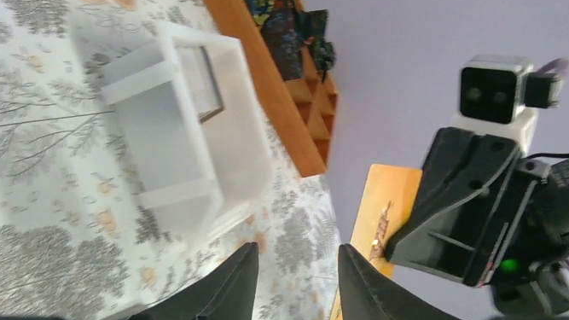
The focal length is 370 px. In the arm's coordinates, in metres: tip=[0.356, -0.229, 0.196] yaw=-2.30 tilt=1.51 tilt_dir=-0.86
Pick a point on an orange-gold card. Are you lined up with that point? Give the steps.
Orange-gold card: pixel (393, 181)
Spot straight below the gripper: (17, 302)
Offset right in the image ≈ 0.034 m
Offset up in the image ≈ 0.046 m
Image right, in the arm's axes = (cos(yaw), sin(yaw)) = (cos(-2.30), sin(-2.30)) = (-0.666, -0.746)
Image up, in the arm's axes = (-sin(yaw), cos(yaw)) = (0.746, -0.666)
Move = offset right * image right + offset up * image up = 0.034 * (-0.666, -0.746) + 0.046 * (0.746, -0.666) = (0.012, -0.056) m
Target = tip + move = (0.356, -0.229) + (0.012, -0.056) = (0.368, -0.285) m
Distance to move = sqrt(0.012^2 + (-0.056)^2) = 0.057 m
Lined up (within 0.02 m)? 0.057 >= 0.02, so no
